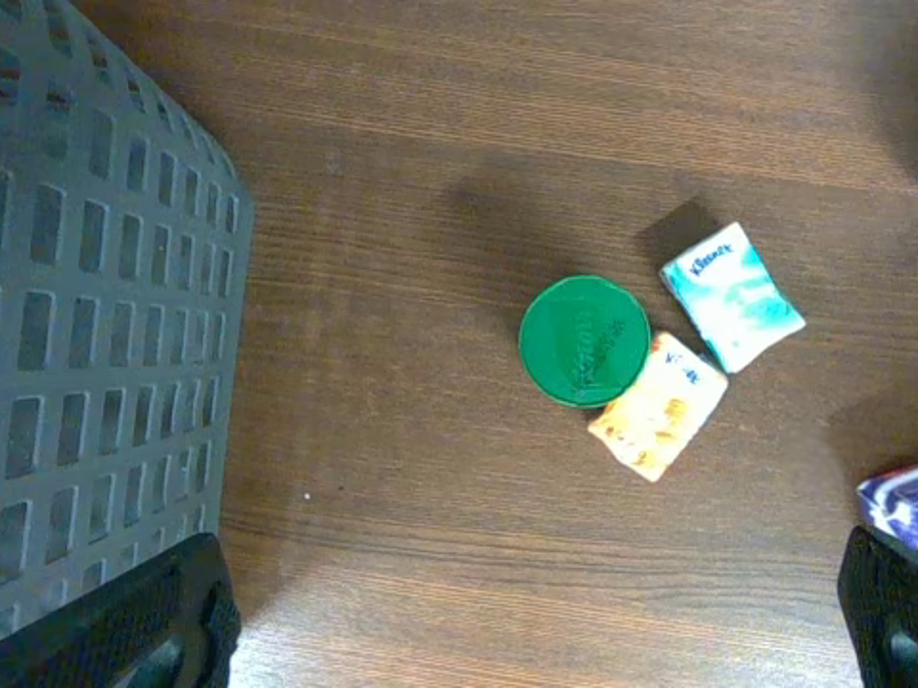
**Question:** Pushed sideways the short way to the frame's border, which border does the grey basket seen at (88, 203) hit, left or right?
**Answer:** left

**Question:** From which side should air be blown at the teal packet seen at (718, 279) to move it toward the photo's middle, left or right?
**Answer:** right

